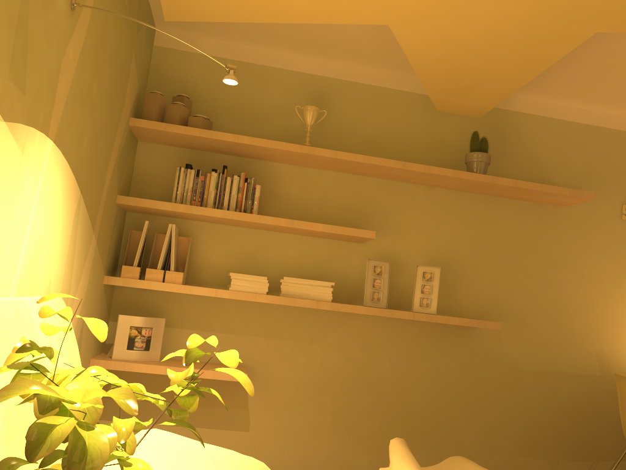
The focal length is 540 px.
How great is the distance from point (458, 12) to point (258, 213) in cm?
150

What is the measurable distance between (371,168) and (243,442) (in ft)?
5.43

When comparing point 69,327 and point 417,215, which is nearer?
point 69,327

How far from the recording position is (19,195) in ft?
4.80

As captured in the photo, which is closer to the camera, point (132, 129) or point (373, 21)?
point (373, 21)

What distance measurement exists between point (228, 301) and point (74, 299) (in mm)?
984

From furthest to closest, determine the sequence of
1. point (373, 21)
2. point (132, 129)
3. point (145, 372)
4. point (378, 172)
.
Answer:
point (378, 172)
point (132, 129)
point (145, 372)
point (373, 21)

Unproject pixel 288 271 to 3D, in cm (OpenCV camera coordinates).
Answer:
(-14, 21, 309)

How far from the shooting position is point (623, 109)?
3.44 m

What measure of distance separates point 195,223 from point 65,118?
4.32 ft

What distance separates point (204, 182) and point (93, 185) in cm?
72

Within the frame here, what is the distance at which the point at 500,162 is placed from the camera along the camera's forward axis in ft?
11.1

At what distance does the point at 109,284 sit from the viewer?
2.77 metres

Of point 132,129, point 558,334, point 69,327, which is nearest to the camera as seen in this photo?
point 69,327

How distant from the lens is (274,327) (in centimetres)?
304

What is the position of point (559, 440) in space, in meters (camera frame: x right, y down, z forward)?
(1.48, 1.23, 3.25)

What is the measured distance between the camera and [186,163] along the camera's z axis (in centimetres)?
305

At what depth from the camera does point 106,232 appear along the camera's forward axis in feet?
8.35

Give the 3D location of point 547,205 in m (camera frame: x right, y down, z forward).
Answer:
(1.47, -0.19, 3.39)

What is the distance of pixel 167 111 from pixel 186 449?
1.91 meters

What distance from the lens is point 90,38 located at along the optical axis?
190 centimetres

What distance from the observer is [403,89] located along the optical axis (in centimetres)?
331

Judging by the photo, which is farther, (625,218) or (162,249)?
(625,218)
